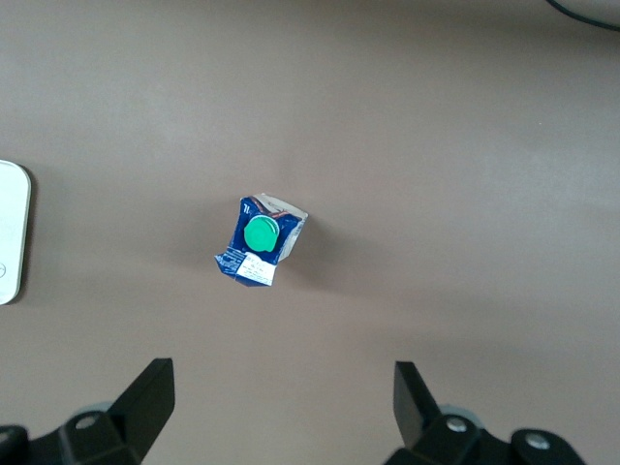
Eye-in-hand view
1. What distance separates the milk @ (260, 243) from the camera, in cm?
Approx. 35.1 centimeters
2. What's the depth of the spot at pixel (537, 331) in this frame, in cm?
Approx. 55.8 centimeters
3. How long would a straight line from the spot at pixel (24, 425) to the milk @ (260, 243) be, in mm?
Approx. 573 millimeters
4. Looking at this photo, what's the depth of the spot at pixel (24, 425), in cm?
Approx. 60.3 centimeters
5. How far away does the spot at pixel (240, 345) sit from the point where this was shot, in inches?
Approx. 22.7 inches
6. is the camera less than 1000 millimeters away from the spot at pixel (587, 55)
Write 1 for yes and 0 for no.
1
